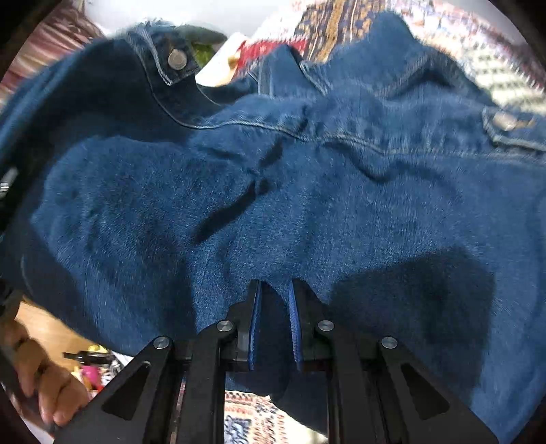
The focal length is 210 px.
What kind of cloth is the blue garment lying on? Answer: A floral patterned cloth
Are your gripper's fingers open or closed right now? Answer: Slightly open
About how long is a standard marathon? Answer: A standard marathon is about 42.2 kilometres long.
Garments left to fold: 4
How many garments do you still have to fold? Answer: There are 4 garments left to fold.
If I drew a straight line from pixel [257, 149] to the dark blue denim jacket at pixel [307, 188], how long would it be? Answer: 4.7 cm
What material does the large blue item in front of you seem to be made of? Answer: Denim fabric
